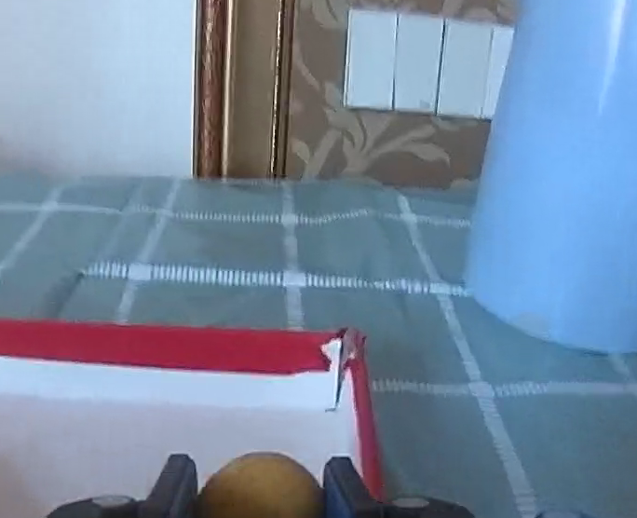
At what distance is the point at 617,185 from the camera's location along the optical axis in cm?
35.2

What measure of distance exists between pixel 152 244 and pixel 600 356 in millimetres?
290

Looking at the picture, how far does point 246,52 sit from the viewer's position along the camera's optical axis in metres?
0.60

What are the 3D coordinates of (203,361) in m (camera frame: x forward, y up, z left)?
(0.284, -0.042, 0.048)

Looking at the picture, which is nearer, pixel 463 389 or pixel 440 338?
pixel 463 389

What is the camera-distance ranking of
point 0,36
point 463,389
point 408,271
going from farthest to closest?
point 0,36
point 408,271
point 463,389

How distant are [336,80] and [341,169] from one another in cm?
8.5

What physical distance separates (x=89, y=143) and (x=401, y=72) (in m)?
0.34

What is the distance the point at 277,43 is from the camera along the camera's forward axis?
603mm

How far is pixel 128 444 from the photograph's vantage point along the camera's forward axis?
0.26 m

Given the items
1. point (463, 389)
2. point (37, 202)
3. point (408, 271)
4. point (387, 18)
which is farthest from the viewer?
point (387, 18)

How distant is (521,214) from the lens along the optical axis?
38.6 centimetres

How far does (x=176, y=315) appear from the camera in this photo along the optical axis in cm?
36.8

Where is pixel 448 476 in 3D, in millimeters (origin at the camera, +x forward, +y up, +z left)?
(269, -87, -54)

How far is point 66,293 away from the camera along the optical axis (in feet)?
1.24

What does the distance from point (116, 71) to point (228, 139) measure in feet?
0.55

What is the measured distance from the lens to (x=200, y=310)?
1.226 ft

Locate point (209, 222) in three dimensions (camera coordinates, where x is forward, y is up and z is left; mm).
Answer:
(498, 27, 79)

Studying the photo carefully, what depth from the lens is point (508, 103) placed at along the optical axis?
394mm

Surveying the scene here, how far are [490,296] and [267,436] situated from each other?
18.9 cm

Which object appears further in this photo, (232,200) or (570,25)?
(232,200)

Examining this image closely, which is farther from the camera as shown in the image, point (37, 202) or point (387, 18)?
point (387, 18)

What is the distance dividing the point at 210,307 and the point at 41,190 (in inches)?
9.31
